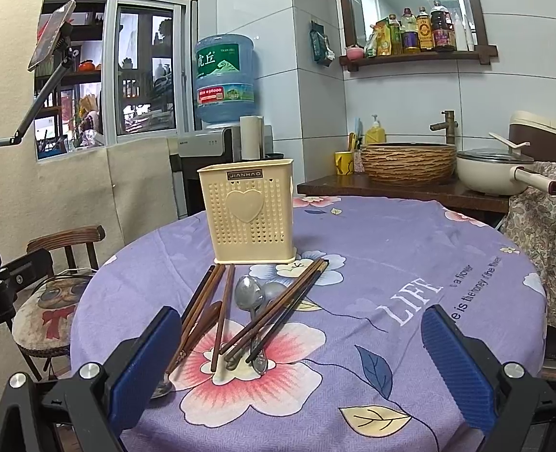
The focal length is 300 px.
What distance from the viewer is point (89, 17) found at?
3.051ft

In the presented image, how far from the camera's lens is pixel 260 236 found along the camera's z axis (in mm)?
460

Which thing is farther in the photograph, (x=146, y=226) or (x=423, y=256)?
(x=146, y=226)

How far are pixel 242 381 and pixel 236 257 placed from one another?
0.26 metres

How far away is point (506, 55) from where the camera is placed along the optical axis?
838 mm

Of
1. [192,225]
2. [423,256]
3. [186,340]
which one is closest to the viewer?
[186,340]

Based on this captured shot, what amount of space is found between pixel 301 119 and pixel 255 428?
45.50 inches

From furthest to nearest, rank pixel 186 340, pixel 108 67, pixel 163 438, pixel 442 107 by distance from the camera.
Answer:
pixel 442 107, pixel 108 67, pixel 186 340, pixel 163 438

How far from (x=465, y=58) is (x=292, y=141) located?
875 millimetres

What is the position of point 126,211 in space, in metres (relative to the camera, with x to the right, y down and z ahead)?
(-0.638, -0.056, 1.139)

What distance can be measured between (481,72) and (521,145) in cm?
53.8

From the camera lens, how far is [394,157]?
0.94m

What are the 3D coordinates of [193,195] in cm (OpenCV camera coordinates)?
(-38.3, -13.8, 130.4)

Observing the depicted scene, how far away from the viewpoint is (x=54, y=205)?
890 millimetres

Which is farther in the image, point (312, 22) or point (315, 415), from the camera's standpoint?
point (312, 22)

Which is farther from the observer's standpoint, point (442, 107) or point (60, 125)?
point (442, 107)

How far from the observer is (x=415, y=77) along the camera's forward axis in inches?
45.54

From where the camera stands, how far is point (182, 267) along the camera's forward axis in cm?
48.0

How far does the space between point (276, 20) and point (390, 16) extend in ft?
1.74

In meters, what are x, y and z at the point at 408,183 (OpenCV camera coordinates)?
(0.452, -0.148, 0.957)

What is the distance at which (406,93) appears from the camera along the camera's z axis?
1.21 metres

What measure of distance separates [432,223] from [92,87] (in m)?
3.61

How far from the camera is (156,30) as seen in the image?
1148mm
